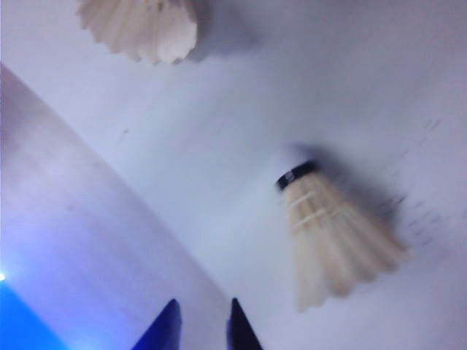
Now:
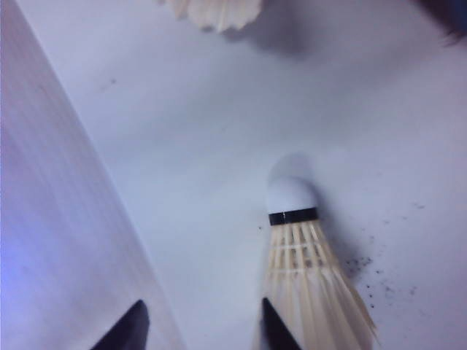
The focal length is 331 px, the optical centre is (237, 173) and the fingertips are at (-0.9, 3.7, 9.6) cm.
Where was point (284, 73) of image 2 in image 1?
[251, 64]
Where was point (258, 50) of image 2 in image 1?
[223, 57]
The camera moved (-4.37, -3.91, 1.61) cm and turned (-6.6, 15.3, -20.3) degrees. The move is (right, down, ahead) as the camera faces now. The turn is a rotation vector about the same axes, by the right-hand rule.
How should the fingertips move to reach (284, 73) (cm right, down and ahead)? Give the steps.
Same point in image 1: (251, 64)
Lens distortion: small
Without the rotation = (251, 64) rotated by (6.6, -15.3, 20.3) degrees = (208, 16)
Shift in x = 208 - 284 = -76 px
Pixels from centre = 208 - 237 = -29 px
Depth = (focal length * move right - pixels from centre * move ahead) / shift = (331 * (-4.37) - (-29) * 1.61) / (-76) = (-1446.47 - (-46.69)) / (-76) = -1399.78 / (-76) = 18.4 cm
Right of the camera = (x - centre x) * depth / focal length = (284 - 237) * 18.4 / 331 = 2.6 cm
Down from the camera = (y - centre y) * depth / focal length = (73 - 173) * 18.4 / 331 = -5.6 cm
From the fingertips = (right, down, depth) - fingertips = (2.6, -5.6, 18.4) - (-0.9, 3.7, 9.6) = (3.5, -9.3, 8.8) cm
Is that point where the fingertips would close? no
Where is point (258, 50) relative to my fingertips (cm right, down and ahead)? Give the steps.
Same point in image 1: (223, 57)
Lens distortion: small
Without the rotation = (223, 57) rotated by (6.6, -15.3, 20.3) degrees = (183, -5)
Shift in x = 183 - 258 = -75 px
Pixels from centre = 183 - 237 = -54 px
Depth = (focal length * move right - pixels from centre * move ahead) / shift = (331 * (-4.37) - (-54) * 1.61) / (-75) = (-1446.47 - (-86.94)) / (-75) = -1359.53 / (-75) = 18.1 cm
Right of the camera = (x - centre x) * depth / focal length = (258 - 237) * 18.1 / 331 = 1.1 cm
Down from the camera = (y - centre y) * depth / focal length = (50 - 173) * 18.1 / 331 = -6.7 cm
From the fingertips = (right, down, depth) - fingertips = (1.1, -6.7, 18.1) - (-0.9, 3.7, 9.6) = (2.0, -10.4, 8.5) cm
Is that point where the fingertips would close? no
